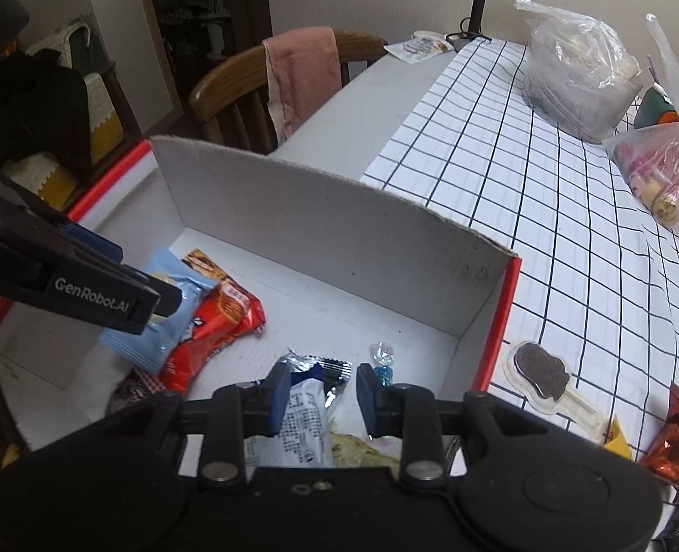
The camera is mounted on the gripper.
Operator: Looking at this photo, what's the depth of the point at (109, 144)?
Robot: About 134.9 cm.
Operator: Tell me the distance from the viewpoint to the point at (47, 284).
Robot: About 7.4 cm.
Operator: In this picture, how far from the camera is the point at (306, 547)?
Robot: About 3.8 cm.
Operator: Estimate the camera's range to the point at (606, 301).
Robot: About 27.3 cm.
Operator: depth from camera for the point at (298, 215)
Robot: About 23.4 cm.
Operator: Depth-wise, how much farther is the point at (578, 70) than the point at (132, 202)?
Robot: About 12.5 cm.
